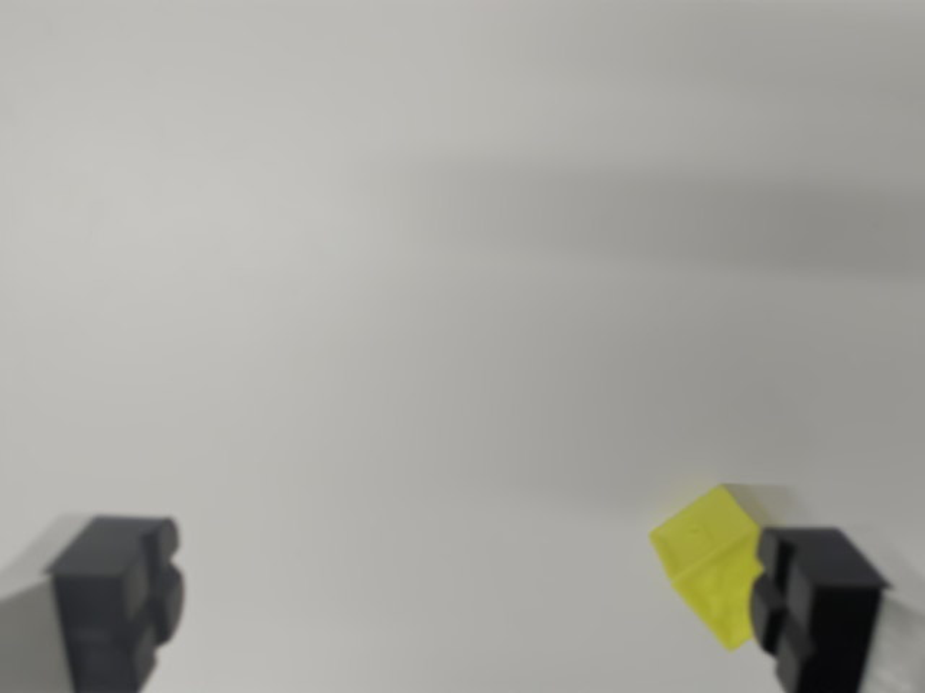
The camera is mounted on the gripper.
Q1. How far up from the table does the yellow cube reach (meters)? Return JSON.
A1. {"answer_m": 0.055}

